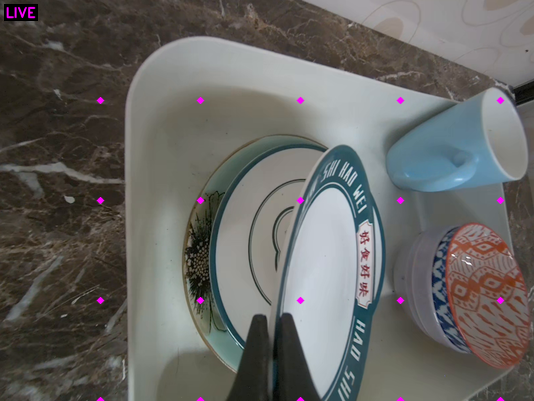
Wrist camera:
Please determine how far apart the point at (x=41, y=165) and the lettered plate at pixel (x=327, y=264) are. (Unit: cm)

~21.3 cm.

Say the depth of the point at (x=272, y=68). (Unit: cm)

~15.4 cm.

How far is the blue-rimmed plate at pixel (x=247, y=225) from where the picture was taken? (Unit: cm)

~17.9 cm.

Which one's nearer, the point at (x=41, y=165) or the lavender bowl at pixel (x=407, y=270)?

The point at (x=41, y=165).

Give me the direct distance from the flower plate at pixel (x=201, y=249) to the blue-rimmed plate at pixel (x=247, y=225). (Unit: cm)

~3.9 cm.

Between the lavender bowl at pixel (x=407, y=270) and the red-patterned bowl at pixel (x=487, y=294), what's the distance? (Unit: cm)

~10.0 cm.

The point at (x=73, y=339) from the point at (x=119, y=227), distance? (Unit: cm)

~7.3 cm.

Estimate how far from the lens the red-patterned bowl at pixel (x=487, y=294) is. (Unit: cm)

~23.7 cm.

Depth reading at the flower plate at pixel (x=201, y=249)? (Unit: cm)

~16.8 cm.

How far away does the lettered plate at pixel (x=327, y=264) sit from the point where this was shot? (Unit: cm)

~17.1 cm.

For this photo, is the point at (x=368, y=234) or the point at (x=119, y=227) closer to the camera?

The point at (x=119, y=227).

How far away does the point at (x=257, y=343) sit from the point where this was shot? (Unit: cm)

~7.6 cm.

